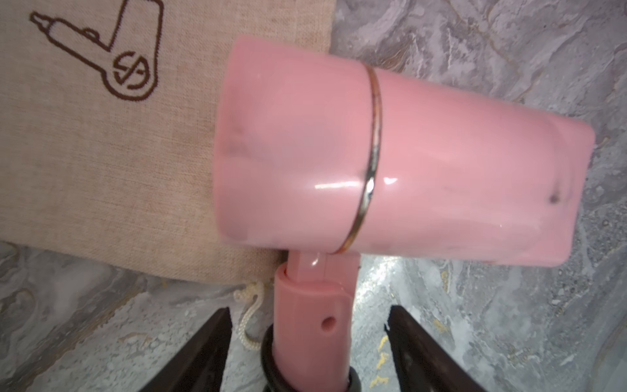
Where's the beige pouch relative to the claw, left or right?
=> left
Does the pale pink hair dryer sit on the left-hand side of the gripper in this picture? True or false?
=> false
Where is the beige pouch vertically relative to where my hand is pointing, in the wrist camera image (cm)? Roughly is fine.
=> 9 centimeters up
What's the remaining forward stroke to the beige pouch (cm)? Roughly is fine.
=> 7 centimeters
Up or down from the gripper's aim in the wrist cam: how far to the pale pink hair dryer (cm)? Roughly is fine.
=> 7 centimeters up
